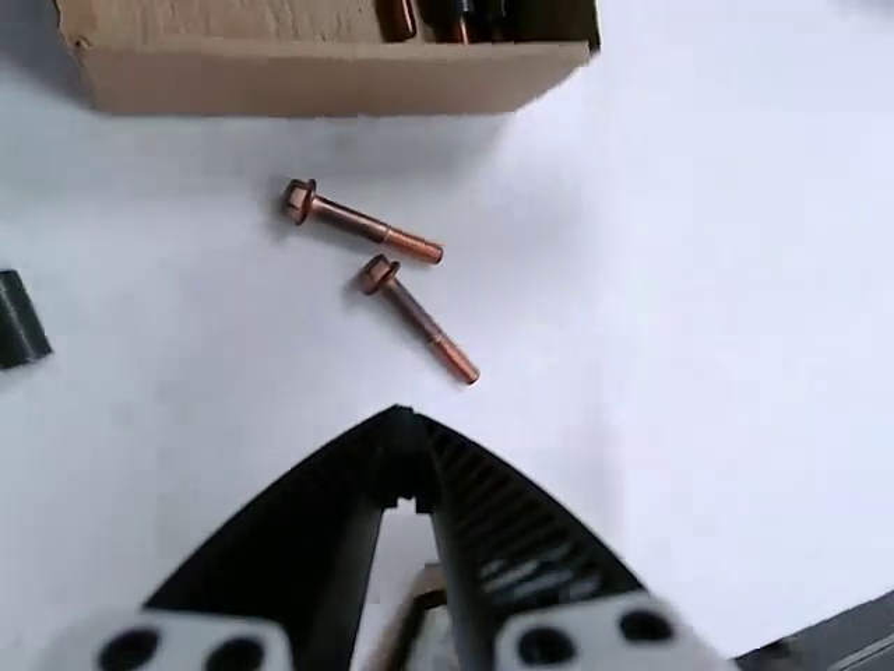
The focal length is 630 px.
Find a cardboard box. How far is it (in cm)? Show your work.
Position in the image: (320, 74)
Endpoints: (77, 58), (587, 58)
Apparent span = 587 − 77 = 510 px
Physical span ≈ 18.2 cm
Distance = focal length × physical span ÷ apparent span = 630 × 18.2 ÷ 510 = 22.5 cm
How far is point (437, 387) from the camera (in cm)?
29.7
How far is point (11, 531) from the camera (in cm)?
23.2
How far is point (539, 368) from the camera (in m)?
0.32
